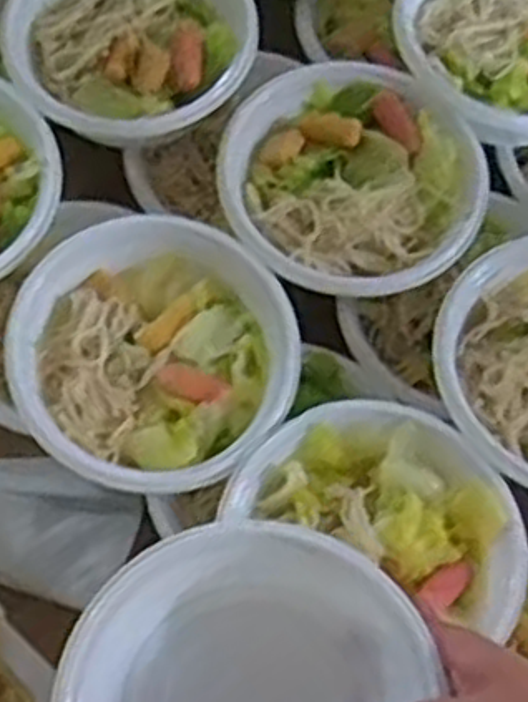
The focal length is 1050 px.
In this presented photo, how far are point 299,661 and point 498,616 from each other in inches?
5.68

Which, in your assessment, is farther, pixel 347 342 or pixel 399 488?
pixel 347 342

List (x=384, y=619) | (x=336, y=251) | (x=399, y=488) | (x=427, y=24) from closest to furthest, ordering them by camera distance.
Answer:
(x=384, y=619), (x=399, y=488), (x=336, y=251), (x=427, y=24)

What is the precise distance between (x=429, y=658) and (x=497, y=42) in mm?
432

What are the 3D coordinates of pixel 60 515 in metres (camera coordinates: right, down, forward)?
(-0.133, 0.107, 0.681)

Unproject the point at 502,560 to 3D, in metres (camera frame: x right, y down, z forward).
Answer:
(0.133, 0.117, 0.594)

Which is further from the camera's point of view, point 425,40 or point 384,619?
point 425,40

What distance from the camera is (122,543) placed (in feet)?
2.238

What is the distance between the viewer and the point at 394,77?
2.281ft

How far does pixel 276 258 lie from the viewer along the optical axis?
2.097 ft

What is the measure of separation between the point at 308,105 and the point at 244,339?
6.96 inches

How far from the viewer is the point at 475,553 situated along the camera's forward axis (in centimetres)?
59.7

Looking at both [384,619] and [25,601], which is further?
[25,601]

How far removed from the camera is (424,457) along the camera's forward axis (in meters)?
0.606

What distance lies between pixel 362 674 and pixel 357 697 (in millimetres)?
11

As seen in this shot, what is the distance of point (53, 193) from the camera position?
0.657m

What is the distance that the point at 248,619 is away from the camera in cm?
50.7

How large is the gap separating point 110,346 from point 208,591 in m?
0.174

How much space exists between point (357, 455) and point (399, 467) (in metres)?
0.025

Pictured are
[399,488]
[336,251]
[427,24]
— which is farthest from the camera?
[427,24]

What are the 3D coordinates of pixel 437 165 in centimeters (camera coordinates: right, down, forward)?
(11.0, -11.8, 67.7)

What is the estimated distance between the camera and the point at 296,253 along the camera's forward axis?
65.5cm

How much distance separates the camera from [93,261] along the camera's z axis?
0.634 metres
